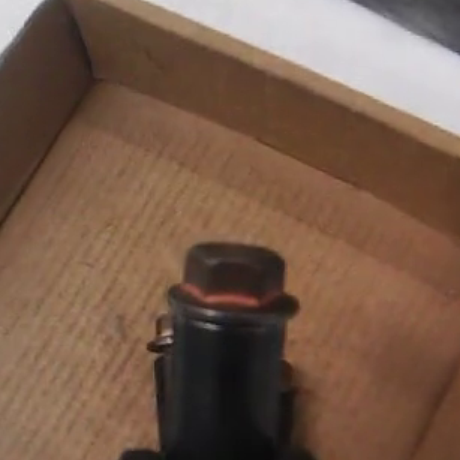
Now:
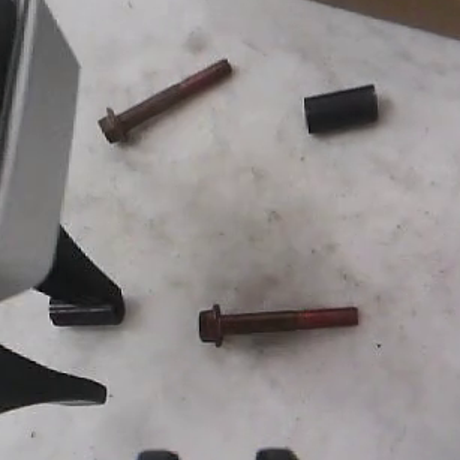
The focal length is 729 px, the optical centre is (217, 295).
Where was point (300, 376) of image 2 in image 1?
out of view
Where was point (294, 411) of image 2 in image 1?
out of view
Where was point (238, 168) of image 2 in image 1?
out of view
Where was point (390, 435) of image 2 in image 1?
out of view
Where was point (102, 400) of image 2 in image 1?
out of view
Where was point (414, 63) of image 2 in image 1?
out of view
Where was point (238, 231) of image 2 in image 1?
out of view
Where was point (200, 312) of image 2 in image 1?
out of view
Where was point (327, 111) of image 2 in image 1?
out of view
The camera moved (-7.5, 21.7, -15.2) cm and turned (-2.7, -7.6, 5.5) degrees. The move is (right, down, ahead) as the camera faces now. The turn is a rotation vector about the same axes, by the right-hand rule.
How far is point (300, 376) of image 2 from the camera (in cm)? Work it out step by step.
Match in image 1: out of view, so can't triangulate
Estimated depth ≈ 34.1 cm
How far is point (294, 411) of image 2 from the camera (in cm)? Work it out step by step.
Match in image 1: out of view, so can't triangulate
Estimated depth ≈ 33.8 cm
